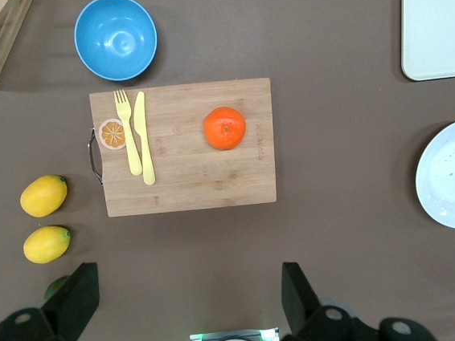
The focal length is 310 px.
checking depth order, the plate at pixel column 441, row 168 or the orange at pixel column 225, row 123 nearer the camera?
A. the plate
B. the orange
B

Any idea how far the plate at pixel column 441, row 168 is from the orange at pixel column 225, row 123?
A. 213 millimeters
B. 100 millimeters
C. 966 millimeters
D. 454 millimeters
D

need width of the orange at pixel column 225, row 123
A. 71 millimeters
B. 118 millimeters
A

